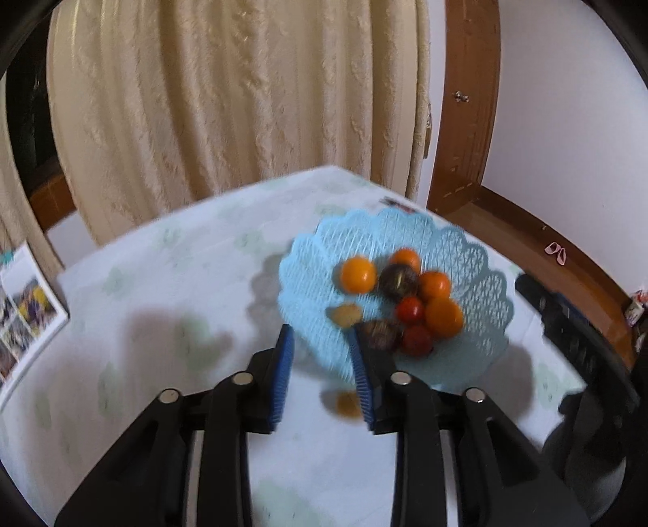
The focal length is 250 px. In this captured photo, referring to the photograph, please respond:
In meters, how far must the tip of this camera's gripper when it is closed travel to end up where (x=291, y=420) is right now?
0.094

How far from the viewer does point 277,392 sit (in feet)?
0.250

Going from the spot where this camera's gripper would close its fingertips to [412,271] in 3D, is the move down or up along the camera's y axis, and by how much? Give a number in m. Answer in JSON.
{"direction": "up", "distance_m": 0.031}

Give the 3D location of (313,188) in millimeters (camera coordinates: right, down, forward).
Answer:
(-15, -148, 452)

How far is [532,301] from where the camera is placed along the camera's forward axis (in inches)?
4.97

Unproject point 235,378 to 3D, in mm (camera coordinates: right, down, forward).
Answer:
(-29, 38, 76)

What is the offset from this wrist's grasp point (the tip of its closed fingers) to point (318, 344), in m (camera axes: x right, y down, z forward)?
(-0.002, 0.019, 0.039)

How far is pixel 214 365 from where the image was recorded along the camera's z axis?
0.202 m

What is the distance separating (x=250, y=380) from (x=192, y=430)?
0.029m

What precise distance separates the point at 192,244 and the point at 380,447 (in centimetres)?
34.5

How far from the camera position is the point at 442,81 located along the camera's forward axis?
3.113 feet

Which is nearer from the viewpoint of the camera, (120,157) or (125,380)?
(125,380)

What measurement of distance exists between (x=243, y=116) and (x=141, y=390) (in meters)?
0.616

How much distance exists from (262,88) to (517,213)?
2.317 metres

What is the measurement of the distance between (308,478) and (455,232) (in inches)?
10.97

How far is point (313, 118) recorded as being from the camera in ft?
2.192

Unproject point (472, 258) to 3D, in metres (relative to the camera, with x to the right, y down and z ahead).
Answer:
(0.165, -0.009, 0.235)

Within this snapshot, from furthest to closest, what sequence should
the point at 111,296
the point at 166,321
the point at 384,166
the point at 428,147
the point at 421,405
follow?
the point at 428,147, the point at 384,166, the point at 111,296, the point at 166,321, the point at 421,405

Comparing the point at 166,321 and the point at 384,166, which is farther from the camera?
the point at 384,166

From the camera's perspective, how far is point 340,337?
211 mm

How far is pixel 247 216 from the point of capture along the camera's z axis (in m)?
0.385

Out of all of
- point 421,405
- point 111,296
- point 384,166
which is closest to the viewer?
point 421,405

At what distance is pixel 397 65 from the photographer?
1.995ft

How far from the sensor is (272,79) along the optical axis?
1.807ft

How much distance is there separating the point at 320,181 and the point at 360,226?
23.4 centimetres

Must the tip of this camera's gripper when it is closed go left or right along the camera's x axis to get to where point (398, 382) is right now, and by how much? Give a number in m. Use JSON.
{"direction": "right", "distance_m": 0.026}

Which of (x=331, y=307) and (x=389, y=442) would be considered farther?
(x=331, y=307)
